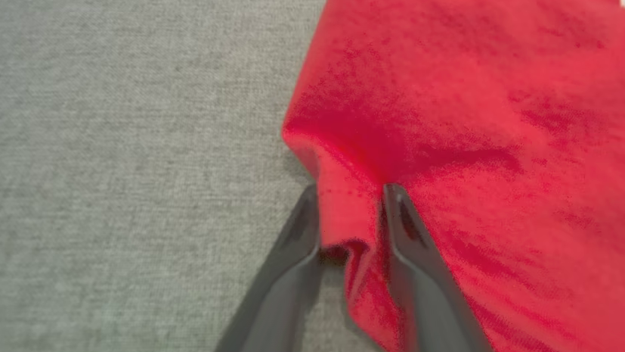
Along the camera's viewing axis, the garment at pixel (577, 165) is 95 mm out.
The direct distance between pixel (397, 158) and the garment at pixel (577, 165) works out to 51 mm.
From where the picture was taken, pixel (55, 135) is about 111 mm away.
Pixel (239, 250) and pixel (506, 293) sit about 64 mm from each other.
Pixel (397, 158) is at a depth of 98 mm.
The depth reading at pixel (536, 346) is 75 mm.
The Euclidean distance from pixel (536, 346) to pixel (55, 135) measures 137 mm.
